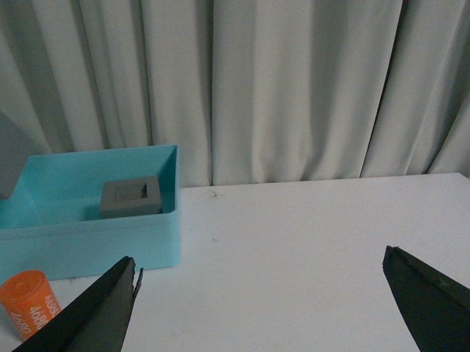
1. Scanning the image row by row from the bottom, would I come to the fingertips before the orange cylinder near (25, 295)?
no
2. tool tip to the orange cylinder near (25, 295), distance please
32.0 centimetres
